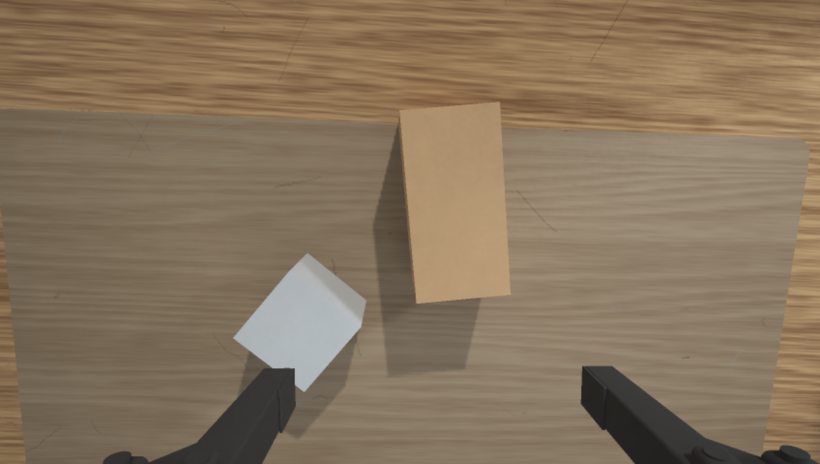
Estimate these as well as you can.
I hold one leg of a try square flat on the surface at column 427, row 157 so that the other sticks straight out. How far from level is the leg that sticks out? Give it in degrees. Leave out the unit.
90
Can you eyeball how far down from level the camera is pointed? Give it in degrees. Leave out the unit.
81
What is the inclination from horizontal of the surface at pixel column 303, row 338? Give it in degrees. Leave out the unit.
0
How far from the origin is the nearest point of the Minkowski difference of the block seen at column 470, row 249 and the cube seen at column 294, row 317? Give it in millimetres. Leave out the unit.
25
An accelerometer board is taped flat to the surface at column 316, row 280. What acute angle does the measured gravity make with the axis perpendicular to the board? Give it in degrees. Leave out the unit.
90
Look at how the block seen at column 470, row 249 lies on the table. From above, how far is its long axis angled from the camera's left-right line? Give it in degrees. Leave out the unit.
85
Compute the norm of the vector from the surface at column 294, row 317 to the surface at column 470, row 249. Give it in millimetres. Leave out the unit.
76
